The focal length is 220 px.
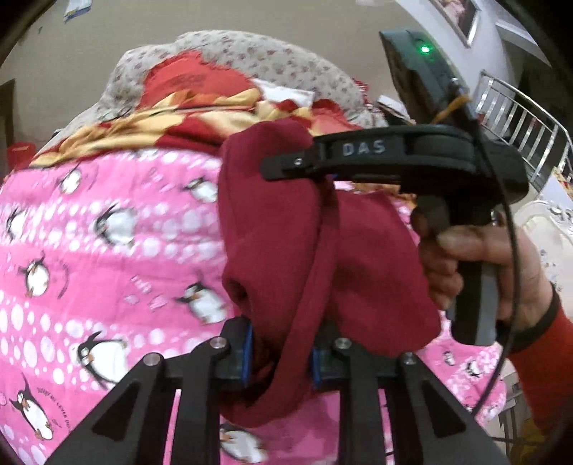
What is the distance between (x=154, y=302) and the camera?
0.18 m

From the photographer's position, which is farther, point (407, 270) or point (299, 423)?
point (407, 270)

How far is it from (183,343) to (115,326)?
0.07 m

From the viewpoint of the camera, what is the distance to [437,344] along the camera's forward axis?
27.9 cm

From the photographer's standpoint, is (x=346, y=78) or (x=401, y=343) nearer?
(x=401, y=343)

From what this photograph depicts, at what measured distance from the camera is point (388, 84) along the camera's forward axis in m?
1.05

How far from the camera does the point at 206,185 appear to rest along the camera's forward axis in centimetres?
25.4

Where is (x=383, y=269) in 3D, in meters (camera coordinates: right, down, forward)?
(0.128, 0.030, 0.240)

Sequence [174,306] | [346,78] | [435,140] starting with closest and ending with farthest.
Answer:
[435,140] < [174,306] < [346,78]

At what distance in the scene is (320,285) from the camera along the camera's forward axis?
95 millimetres

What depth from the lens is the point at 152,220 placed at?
0.21 metres

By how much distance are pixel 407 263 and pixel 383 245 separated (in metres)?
0.04

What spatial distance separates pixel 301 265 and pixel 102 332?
182 mm

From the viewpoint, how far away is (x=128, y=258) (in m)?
0.19

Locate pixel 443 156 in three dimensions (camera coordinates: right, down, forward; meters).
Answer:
(0.066, -0.035, 0.063)

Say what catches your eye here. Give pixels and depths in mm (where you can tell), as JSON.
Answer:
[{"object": "pink penguin-print bedspread", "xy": [107, 250], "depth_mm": 179}, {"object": "dark red fleece garment", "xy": [272, 233]}, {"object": "metal railing", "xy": [530, 122]}]

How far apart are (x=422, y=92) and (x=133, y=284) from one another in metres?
0.27

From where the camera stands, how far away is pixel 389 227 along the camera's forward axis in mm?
286
